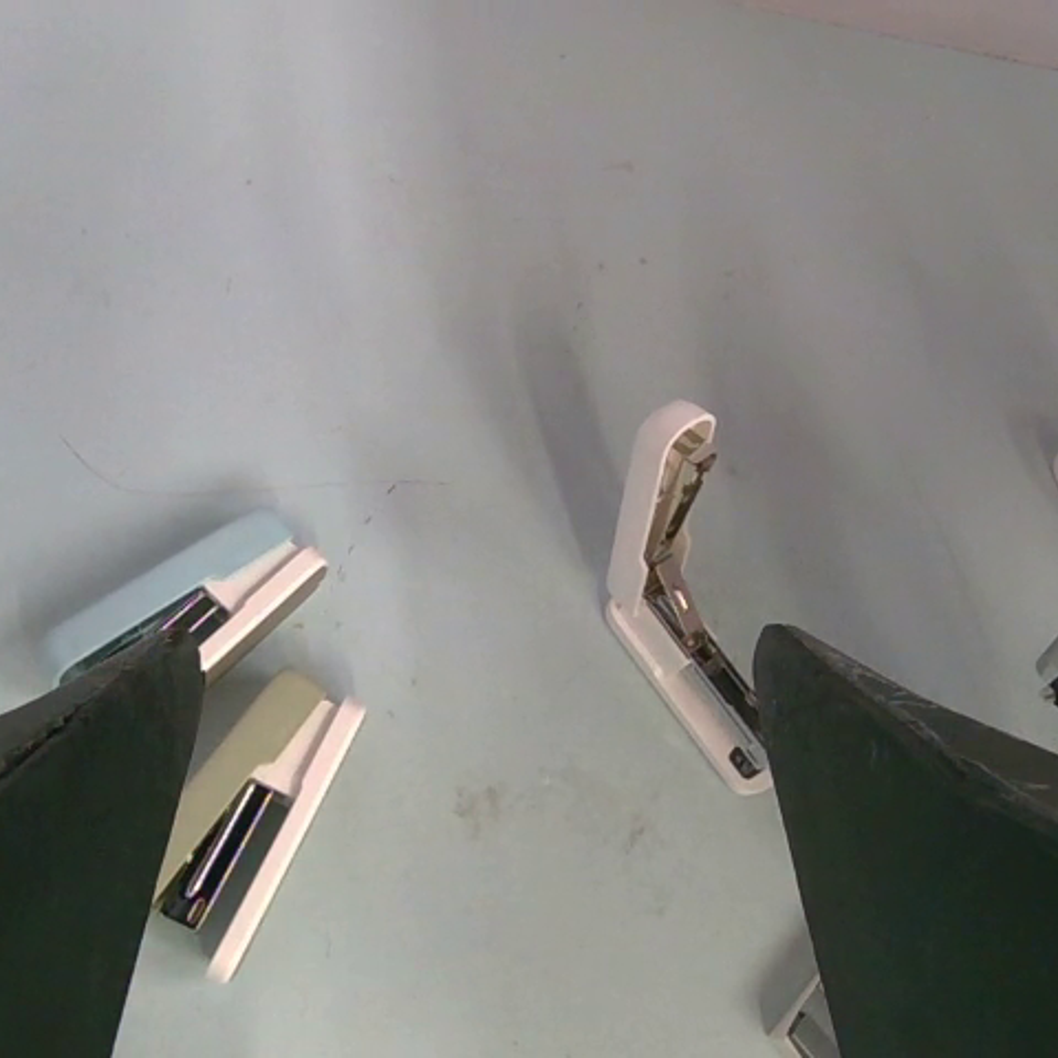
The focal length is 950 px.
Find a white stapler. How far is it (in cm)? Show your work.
Position in the image: (221, 594)
Edge pixels: (160, 566), (221, 673)
Apparent size = √((221 − 160)² + (673 − 566)²) = 123 px
Actual size ≈ 4.7 cm
Distance = focal length × actual size ÷ apparent size = 950 × 4.7 ÷ 123 = 36.3 cm
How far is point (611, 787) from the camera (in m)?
0.395
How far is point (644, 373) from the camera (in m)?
0.496
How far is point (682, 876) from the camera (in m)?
0.387
